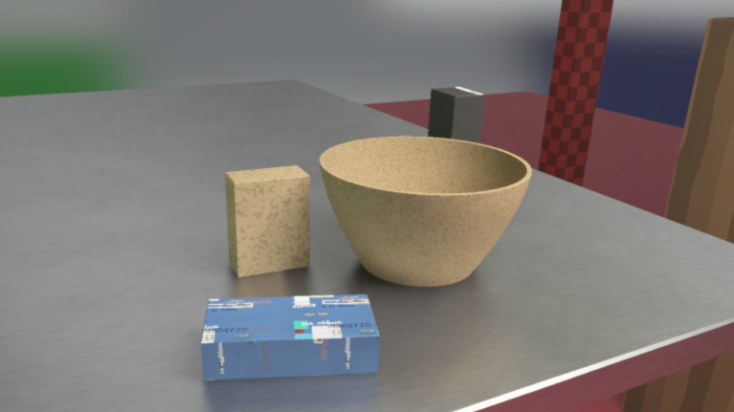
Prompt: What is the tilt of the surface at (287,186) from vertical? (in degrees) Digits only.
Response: 0

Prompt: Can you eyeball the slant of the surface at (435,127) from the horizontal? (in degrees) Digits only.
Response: 90

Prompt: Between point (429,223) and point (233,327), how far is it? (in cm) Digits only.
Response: 14.9

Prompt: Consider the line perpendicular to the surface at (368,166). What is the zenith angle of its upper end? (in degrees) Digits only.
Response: 73

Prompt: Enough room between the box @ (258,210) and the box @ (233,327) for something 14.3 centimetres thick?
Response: no

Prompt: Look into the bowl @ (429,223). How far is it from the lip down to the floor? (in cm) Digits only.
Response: 8.3

